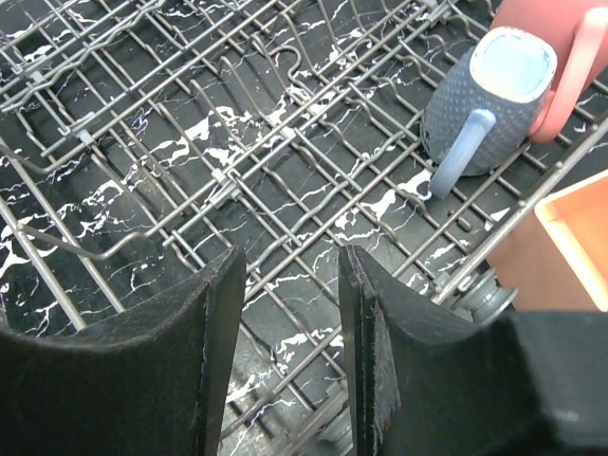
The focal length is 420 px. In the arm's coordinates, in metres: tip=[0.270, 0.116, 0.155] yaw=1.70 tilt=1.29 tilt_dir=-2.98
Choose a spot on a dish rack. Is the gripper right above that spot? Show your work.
Dish rack: pixel (185, 104)
Going straight down, the gripper lands at: (317, 313)
Error right in the picture ≈ -0.109 m
Error up in the picture ≈ 0.170 m
Picture right, in the arm's axes = (cos(yaw), sin(yaw)) = (cos(1.70), sin(1.70)) = (-0.129, 0.992)
Picture up, in the arm's axes = (-sin(yaw), cos(yaw)) = (-0.992, -0.129)
Move = error right * picture right + error up * picture up = -0.109 * (-0.129, 0.992) + 0.170 * (-0.992, -0.129) = (-0.155, -0.130) m
Goal = tip + move = (0.270, 0.116) + (-0.155, -0.130) = (0.115, -0.014) m
Distance to move = sqrt((-0.155)^2 + (-0.130)^2) = 0.202 m
Lined up (within 0.02 m)? 0.202 >= 0.02, so no
